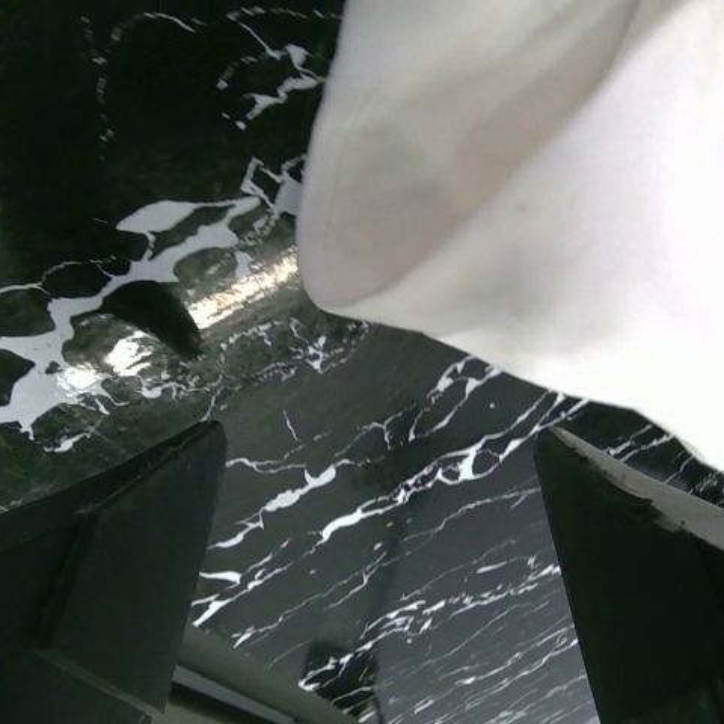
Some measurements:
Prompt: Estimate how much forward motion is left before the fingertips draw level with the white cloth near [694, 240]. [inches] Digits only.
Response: 2.7

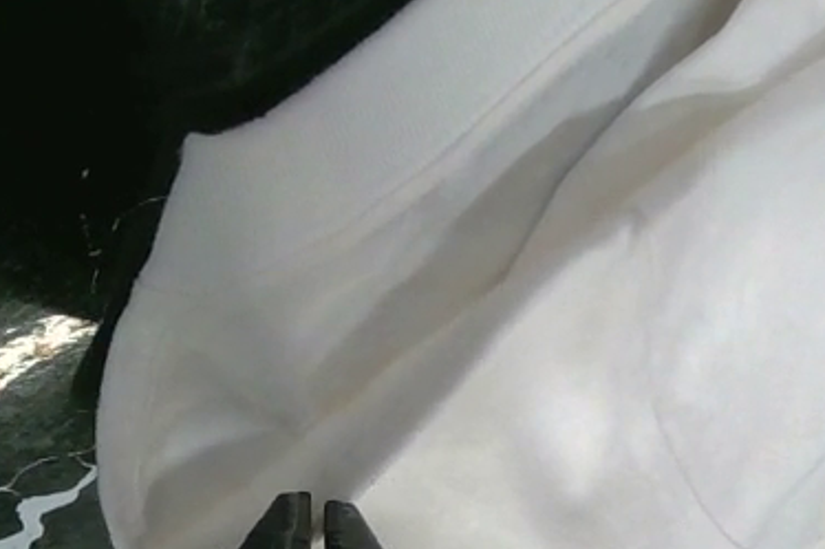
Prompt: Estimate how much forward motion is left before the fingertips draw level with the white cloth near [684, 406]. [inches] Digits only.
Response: 1.8

